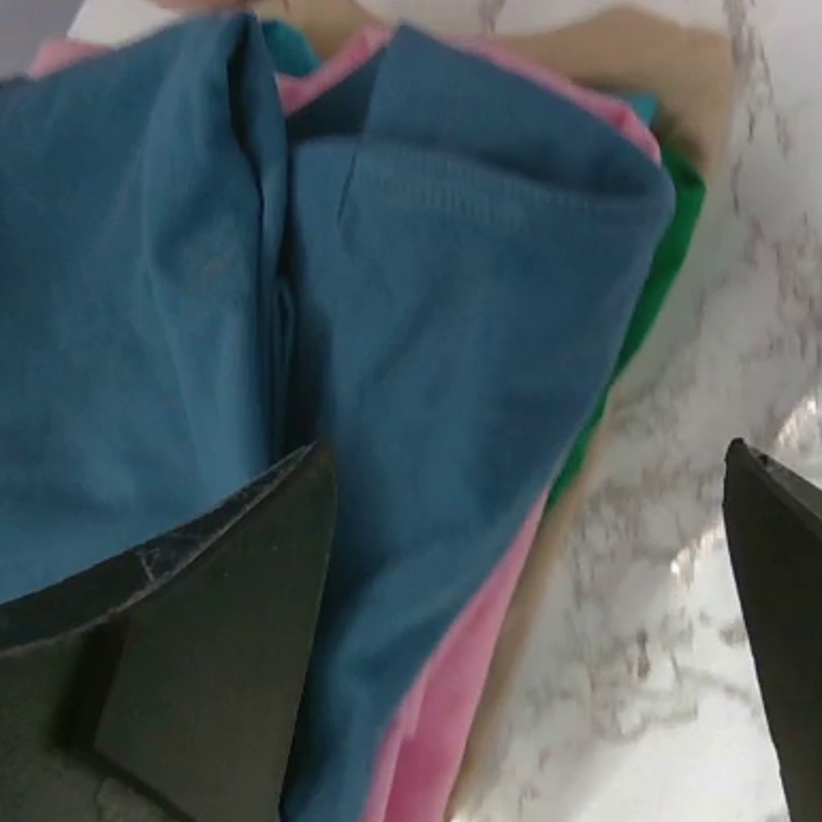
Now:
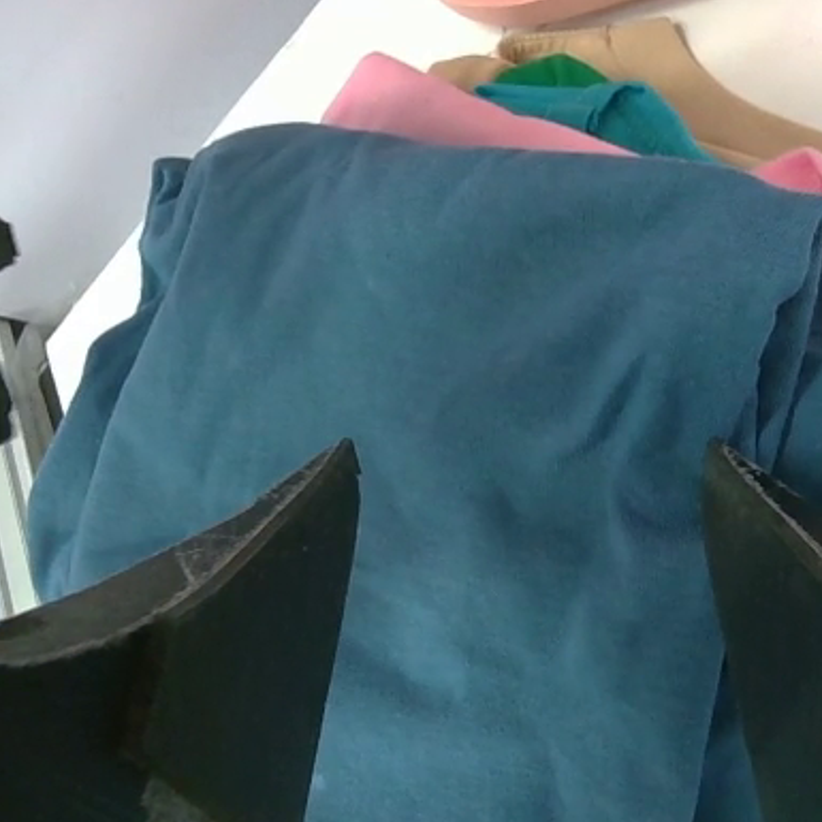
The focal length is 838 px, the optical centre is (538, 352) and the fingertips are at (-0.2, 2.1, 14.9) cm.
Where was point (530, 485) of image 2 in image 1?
[142, 314]
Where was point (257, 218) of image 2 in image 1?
out of view
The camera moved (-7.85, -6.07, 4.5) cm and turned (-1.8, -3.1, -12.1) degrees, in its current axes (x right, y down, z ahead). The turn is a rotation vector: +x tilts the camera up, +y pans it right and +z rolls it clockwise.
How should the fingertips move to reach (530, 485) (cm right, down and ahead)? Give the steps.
In image 1: (142, 314)
Lens distortion: small
With the camera's turn undone = (142, 314) rotated by (1.8, 3.1, 12.1) degrees = (214, 213)
Parallax in x = 214 - 530 = -316 px
Pixels from centre = 214 - 538 = -324 px
Depth = (focal length · move right - pixels from centre · move ahead) / parallax = (838 · (-7.85) - (-324) · 4.5) / (-316) = (-6578.3 - (-1458)) / (-316) = -5120.3 / (-316) = 16.2 cm
Right of the camera = (x - centre x) · depth / focal length = (530 - 538) · 16.2 / 838 = -0.2 cm
Down from the camera = (y - centre y) · depth / focal length = (485 - 352) · 16.2 / 838 = 2.6 cm
From the fingertips = (right, down, depth) - fingertips = (-0.2, 2.6, 16.2) - (-0.2, 2.1, 14.9) = (0.0, 0.5, 1.3) cm
Would the fingertips close on that exact spot? maybe
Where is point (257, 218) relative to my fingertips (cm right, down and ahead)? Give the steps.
In image 1: out of view, so can't triangulate
Depth by eye ≈ 20.0 cm
Right of the camera = (x - centre x) · depth / focal length = (257 - 538) · 20.0 / 838 = -6.7 cm
Down from the camera = (y - centre y) · depth / focal length = (218 - 352) · 20.0 / 838 = -3.2 cm
From the fingertips = (right, down, depth) - fingertips = (-6.7, -3.2, 20.0) - (-0.2, 2.1, 14.9) = (-6.5, -5.3, 5.1) cm
Would the fingertips close on that exact spot? no
